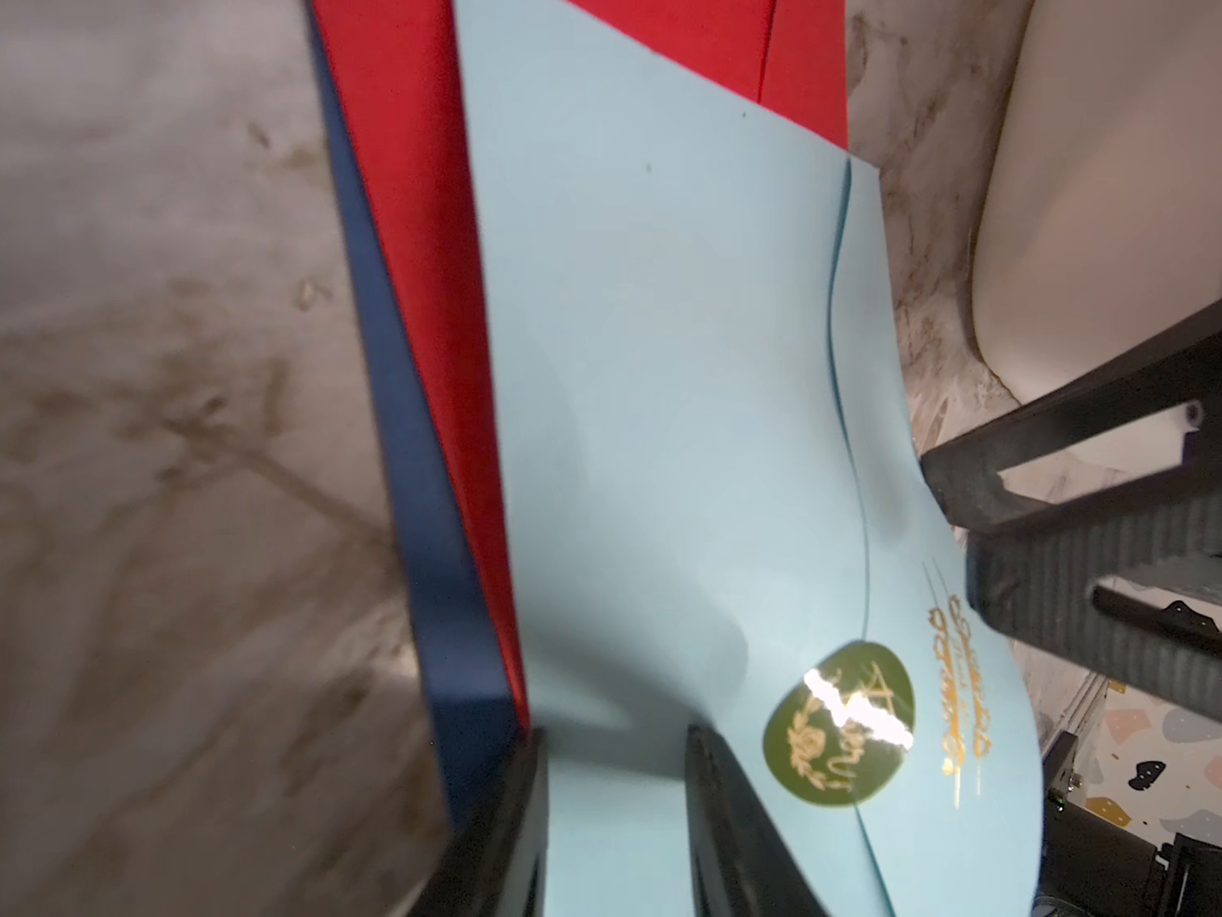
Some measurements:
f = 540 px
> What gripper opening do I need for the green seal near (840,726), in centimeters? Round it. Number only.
3
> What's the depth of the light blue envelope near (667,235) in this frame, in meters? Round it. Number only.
0.09
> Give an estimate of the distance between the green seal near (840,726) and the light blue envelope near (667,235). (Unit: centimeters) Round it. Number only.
8
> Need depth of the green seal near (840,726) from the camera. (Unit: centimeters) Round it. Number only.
9
